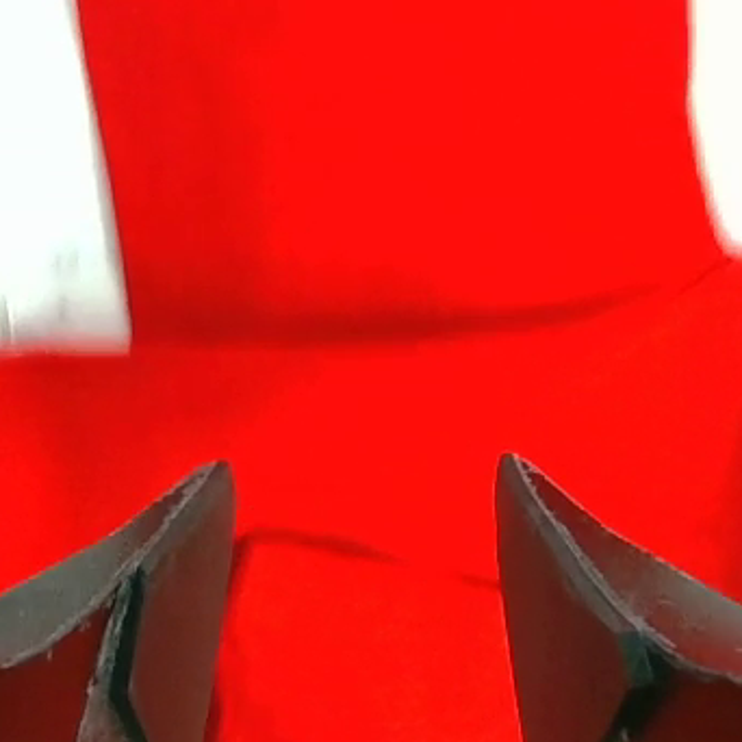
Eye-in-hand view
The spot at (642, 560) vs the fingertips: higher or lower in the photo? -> lower
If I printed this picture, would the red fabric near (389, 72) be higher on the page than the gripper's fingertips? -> yes
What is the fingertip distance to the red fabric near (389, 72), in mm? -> about 121 millimetres
